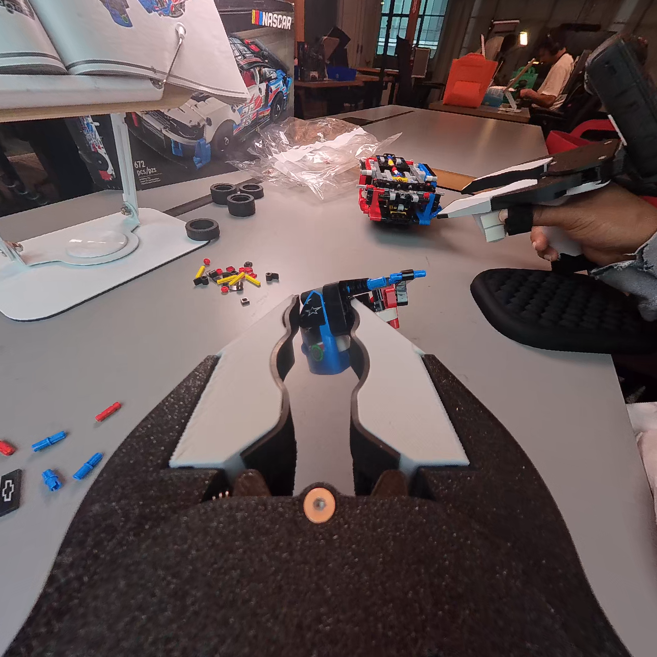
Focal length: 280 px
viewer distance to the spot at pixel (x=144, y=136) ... 46 cm
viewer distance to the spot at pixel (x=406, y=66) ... 257 cm
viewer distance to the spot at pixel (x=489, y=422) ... 7 cm
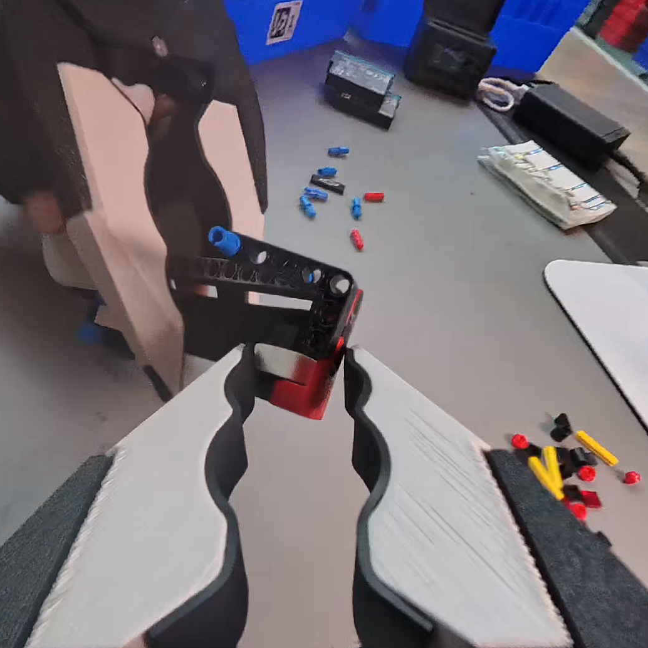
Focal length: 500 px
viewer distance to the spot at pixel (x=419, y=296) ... 31 cm
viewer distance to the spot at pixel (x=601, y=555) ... 7 cm
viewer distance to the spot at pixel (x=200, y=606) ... 6 cm
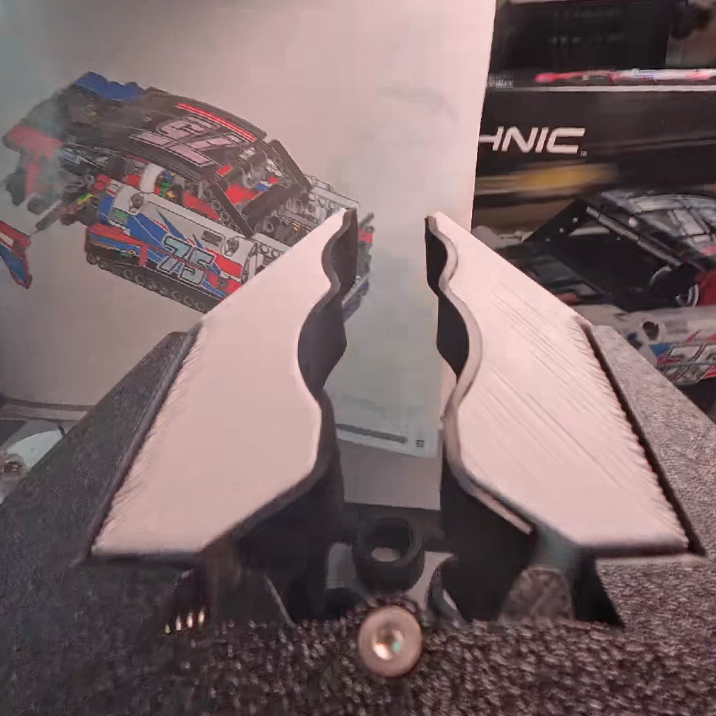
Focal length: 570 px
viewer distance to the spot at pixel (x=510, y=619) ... 6 cm
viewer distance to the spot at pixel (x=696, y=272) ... 31 cm
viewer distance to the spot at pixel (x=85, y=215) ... 24 cm
